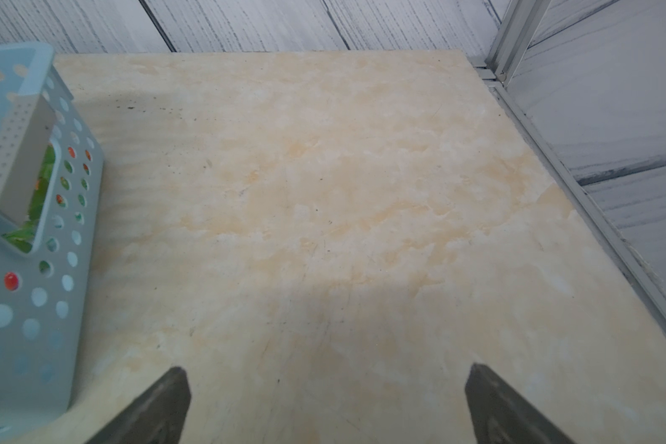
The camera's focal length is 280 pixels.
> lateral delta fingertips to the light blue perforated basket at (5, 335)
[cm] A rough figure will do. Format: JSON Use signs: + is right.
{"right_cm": -12}
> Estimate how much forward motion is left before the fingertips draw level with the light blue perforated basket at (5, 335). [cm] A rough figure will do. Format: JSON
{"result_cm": 1}
